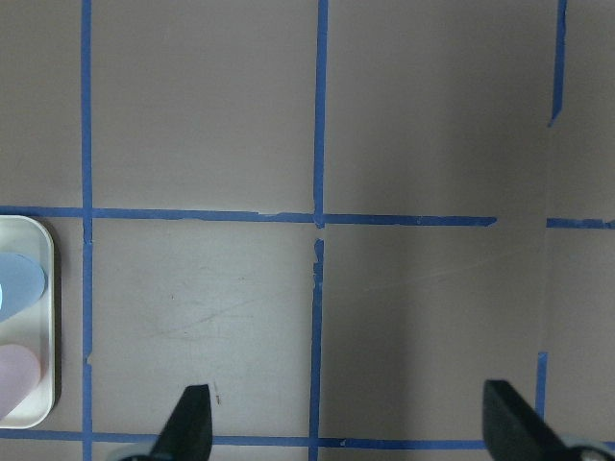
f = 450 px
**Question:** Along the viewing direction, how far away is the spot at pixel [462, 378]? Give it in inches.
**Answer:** Around 18.6 in.

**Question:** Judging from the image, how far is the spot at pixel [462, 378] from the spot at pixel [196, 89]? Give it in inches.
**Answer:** Around 16.2 in.

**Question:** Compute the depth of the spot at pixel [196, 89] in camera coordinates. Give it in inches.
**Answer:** Around 18.0 in.

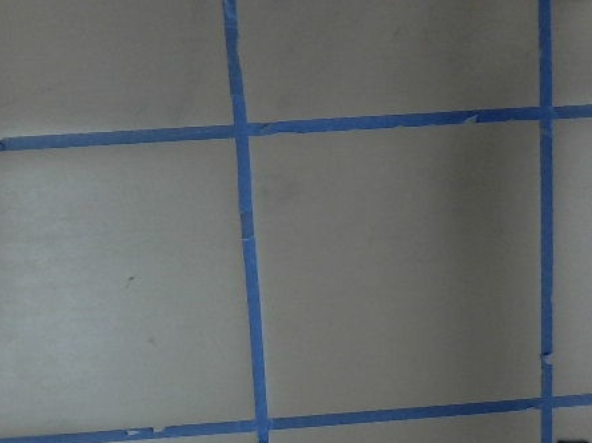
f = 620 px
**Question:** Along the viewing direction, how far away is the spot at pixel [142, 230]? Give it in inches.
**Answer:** Around 19.2 in.

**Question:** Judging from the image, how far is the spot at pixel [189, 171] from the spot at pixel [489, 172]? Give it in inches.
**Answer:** Around 9.2 in.

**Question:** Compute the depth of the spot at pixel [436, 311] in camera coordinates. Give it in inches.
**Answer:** Around 19.7 in.

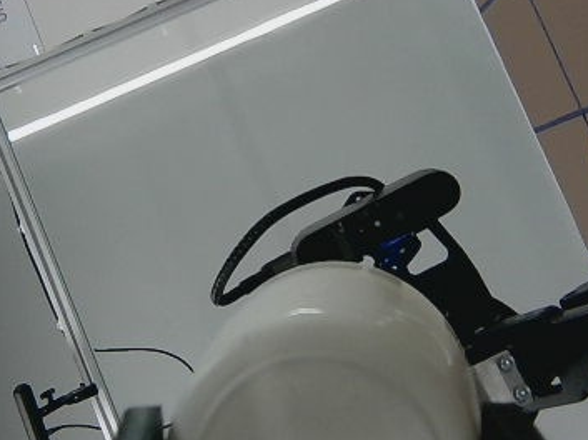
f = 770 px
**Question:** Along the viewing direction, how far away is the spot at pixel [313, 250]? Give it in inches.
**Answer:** Around 14.7 in.

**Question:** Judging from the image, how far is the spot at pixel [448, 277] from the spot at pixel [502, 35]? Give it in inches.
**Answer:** Around 43.5 in.

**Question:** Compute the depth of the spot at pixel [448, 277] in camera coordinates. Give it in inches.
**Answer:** Around 13.9 in.

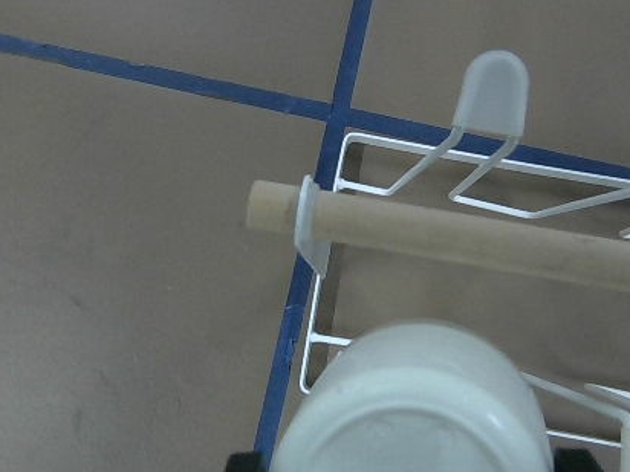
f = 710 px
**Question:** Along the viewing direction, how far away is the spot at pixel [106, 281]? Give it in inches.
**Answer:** Around 14.5 in.

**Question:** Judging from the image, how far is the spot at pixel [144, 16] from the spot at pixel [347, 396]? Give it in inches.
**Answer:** Around 11.9 in.

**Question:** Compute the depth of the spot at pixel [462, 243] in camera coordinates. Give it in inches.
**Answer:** Around 7.2 in.

